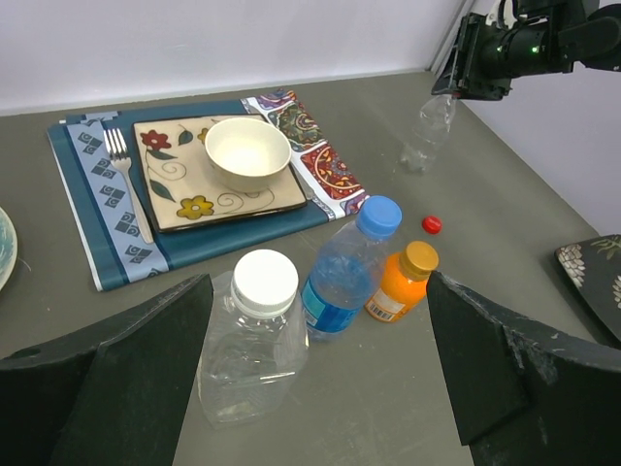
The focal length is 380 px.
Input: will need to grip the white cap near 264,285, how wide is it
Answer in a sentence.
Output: To fit around the white cap near 264,285, the fingers should spread 38 mm.
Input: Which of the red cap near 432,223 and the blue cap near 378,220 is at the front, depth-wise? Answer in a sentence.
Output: The nearer to the camera, of the red cap near 432,223 and the blue cap near 378,220, is the blue cap.
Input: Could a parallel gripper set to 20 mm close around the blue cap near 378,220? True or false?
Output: False
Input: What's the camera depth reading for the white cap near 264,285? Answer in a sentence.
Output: By my estimate, the white cap near 264,285 is 224 mm from the camera.
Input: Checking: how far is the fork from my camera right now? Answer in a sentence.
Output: Seen from the camera, the fork lies at a depth of 547 mm.
